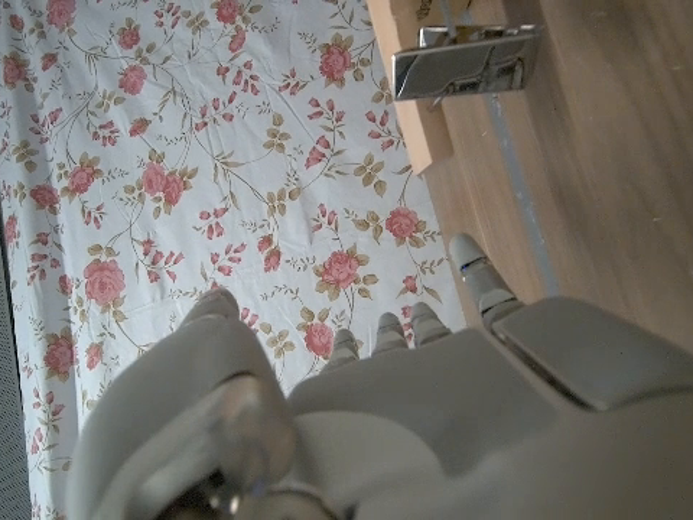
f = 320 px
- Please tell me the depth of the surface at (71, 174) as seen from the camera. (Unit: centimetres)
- 59.5 centimetres
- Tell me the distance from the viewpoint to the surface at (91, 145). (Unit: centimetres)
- 60.3 centimetres
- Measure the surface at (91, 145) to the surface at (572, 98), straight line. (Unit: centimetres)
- 77.6 centimetres
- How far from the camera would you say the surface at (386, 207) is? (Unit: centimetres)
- 53.2 centimetres
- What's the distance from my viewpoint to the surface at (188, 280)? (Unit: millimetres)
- 550 millimetres
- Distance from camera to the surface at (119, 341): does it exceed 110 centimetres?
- no
